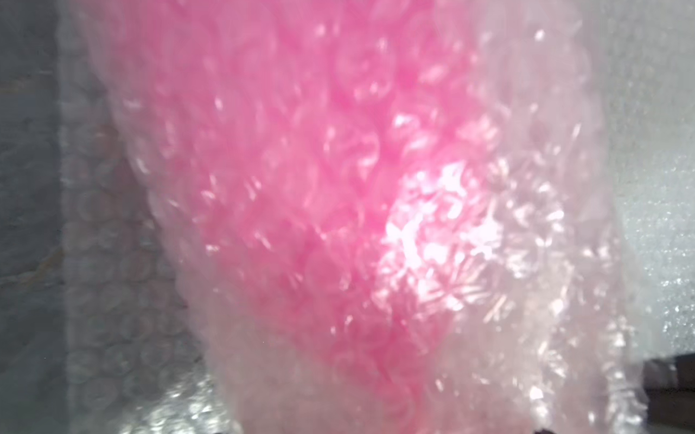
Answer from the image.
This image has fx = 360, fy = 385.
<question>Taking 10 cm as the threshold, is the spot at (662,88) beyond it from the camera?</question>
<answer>Yes.</answer>
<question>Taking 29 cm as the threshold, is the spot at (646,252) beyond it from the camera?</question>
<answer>No.</answer>
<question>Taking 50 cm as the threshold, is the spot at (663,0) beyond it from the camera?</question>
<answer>No.</answer>
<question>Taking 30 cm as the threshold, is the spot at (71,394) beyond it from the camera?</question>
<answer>No.</answer>
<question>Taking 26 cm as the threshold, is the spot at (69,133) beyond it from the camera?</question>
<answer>No.</answer>
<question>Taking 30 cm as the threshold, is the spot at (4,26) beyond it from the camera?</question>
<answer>No.</answer>
